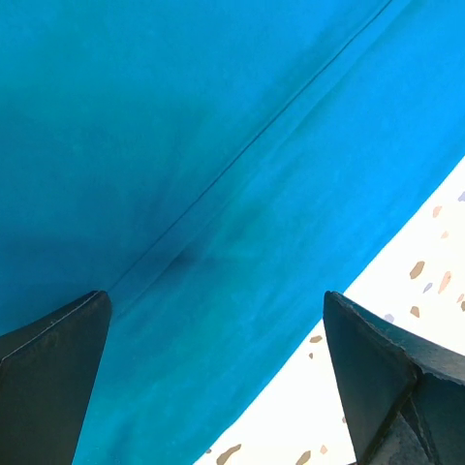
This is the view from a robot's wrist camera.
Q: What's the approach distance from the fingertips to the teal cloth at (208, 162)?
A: 4.9 cm along the approach axis.
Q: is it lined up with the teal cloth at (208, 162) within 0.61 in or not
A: Nope
